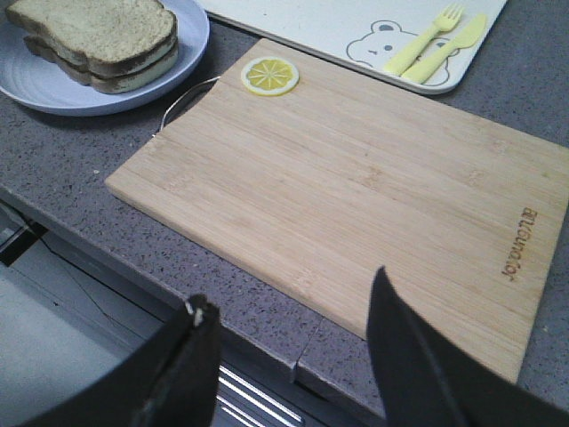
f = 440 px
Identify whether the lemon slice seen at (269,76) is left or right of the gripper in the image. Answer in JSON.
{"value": "left"}
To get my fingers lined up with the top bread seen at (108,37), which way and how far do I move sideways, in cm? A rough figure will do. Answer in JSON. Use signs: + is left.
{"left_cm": 17}
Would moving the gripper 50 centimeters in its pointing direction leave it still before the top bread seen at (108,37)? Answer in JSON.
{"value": false}
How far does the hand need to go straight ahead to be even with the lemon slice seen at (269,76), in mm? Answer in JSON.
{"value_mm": 352}
